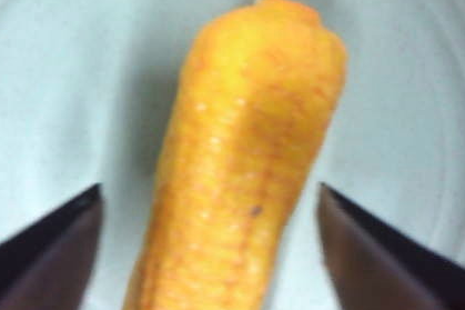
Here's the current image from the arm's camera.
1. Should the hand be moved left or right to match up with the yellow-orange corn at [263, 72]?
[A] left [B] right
B
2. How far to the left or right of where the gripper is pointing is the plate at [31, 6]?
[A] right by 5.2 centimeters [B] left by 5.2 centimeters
B
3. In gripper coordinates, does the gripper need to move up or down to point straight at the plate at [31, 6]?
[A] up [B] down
A
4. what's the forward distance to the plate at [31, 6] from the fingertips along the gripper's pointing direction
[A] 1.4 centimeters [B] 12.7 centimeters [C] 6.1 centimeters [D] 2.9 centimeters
D
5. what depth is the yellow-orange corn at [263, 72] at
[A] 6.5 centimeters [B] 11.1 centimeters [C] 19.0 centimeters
B
